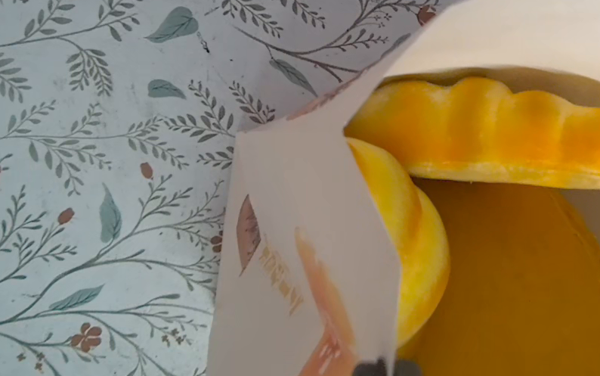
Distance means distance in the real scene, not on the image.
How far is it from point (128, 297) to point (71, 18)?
164 millimetres

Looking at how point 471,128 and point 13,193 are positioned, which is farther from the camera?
point 13,193

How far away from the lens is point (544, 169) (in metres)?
0.16

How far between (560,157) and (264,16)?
23.7cm

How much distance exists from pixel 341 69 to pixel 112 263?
0.18m

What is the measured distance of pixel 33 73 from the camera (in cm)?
33.3

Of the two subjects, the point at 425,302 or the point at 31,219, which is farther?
the point at 31,219

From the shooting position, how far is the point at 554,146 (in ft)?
0.51

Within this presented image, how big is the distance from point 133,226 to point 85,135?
2.34 inches

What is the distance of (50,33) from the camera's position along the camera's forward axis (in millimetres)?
331

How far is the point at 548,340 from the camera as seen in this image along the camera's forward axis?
18.6 centimetres

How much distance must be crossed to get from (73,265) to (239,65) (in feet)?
0.49

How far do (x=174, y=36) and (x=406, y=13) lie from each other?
6.22 inches

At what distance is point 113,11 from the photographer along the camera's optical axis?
333mm

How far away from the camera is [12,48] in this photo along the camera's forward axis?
33.0 cm

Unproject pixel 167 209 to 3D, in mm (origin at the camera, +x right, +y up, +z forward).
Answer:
(-80, -9, 346)

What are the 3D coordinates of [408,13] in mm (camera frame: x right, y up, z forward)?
(78, 118, 348)

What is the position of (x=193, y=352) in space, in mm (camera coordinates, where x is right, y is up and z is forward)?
(-62, -92, 356)

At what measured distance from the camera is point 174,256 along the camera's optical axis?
34.9cm

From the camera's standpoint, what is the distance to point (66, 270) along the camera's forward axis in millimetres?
345
